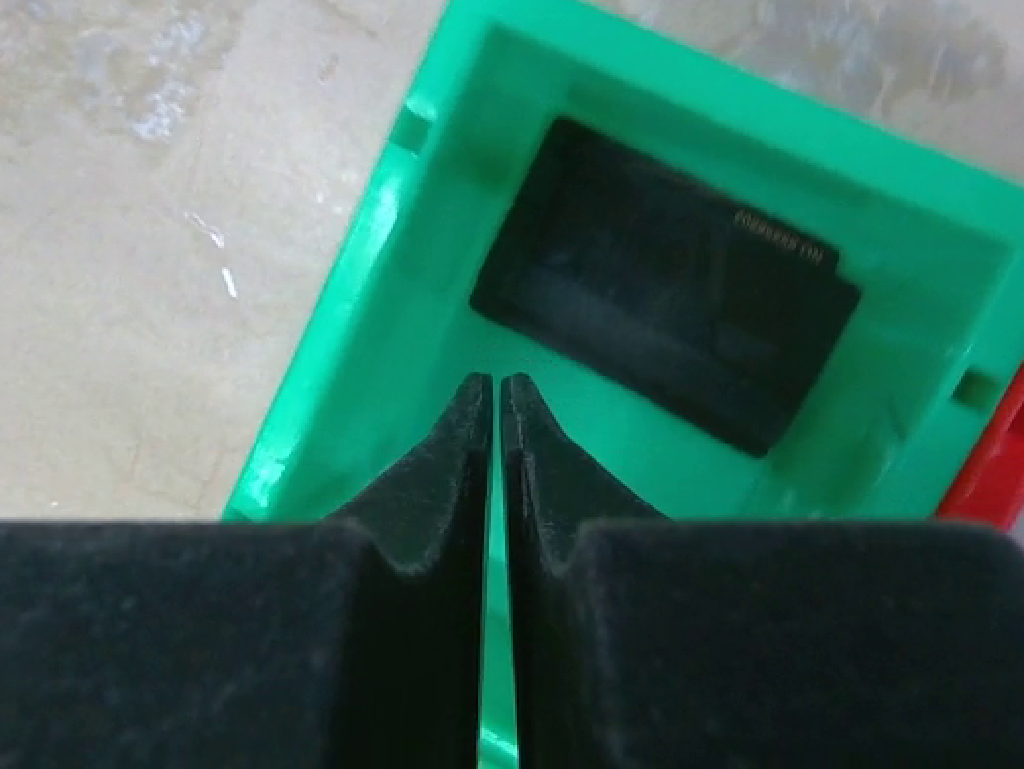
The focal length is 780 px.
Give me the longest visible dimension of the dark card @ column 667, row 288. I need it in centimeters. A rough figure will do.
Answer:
Probably 9 cm.
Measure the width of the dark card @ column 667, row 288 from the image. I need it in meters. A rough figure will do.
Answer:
About 0.06 m.
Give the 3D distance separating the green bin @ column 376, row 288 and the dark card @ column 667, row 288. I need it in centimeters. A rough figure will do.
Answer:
Estimated: 9 cm.
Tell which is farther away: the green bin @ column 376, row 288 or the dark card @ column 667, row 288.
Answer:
That would be the dark card.
